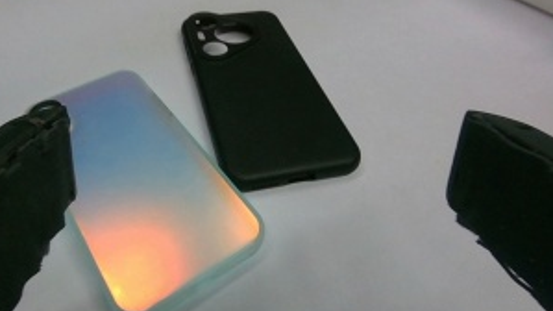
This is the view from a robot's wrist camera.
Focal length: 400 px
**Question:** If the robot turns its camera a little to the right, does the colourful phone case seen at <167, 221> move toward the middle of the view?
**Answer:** no

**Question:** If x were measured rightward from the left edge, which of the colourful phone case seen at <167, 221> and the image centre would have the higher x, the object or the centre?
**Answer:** the centre

